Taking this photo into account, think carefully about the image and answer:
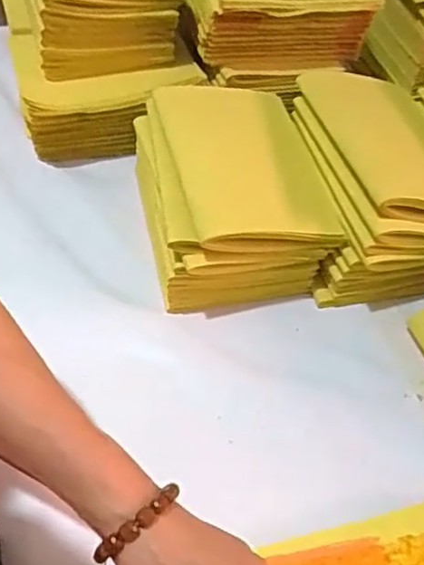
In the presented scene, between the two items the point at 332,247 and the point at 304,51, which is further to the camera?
the point at 304,51

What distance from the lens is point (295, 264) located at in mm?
481

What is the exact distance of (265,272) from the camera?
1.579 ft

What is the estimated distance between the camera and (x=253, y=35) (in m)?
0.560

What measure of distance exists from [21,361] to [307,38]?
1.349ft

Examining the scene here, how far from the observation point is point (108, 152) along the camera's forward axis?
59.7cm

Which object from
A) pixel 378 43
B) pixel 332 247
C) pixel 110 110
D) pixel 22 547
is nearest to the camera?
pixel 22 547

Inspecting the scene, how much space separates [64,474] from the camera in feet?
1.011

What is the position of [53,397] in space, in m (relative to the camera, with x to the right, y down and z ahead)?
(-0.080, 0.059, 0.321)

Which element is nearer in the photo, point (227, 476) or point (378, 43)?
point (227, 476)

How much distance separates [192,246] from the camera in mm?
440

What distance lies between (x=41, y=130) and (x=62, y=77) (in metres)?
0.054

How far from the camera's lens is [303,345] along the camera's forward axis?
49.1cm

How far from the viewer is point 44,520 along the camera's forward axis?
15.69 inches

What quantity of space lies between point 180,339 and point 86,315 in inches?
2.98

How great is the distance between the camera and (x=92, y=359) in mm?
460

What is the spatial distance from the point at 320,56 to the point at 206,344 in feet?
1.005

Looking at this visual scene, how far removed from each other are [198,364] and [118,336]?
0.213 ft

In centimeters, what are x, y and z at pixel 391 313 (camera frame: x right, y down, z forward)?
(14.3, 2.4, 51.2)

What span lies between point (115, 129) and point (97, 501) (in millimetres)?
365

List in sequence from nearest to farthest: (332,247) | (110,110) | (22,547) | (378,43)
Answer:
1. (22,547)
2. (332,247)
3. (110,110)
4. (378,43)

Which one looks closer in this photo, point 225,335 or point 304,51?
point 225,335

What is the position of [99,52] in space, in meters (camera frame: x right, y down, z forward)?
(-0.102, -0.207, 0.557)
